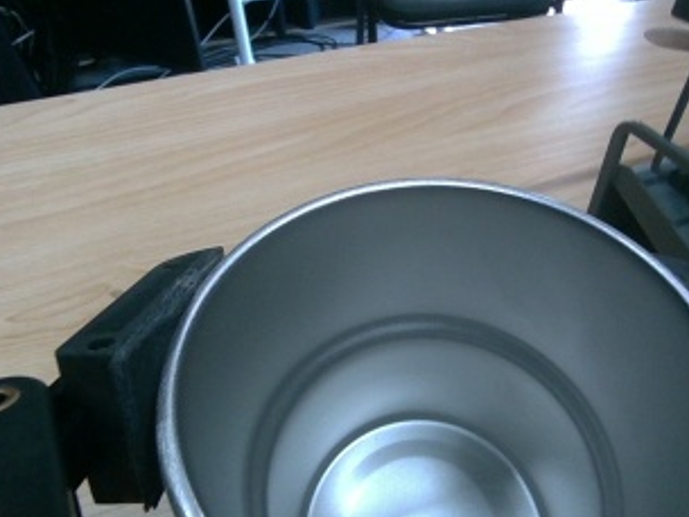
Verify: pixel x=376, y=98 has smaller depth from the camera than pixel x=631, y=25. (yes/no)
Answer:
Yes.
Camera distance of the steel cup at x=455, y=364? Answer in a sentence.
Answer:
It's about 9.5 centimetres away.
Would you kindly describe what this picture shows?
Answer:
A shiny-rimmed metal cup is seen from above between dark gripper parts, over a light wood-grain table with dark furniture and cables in the background.
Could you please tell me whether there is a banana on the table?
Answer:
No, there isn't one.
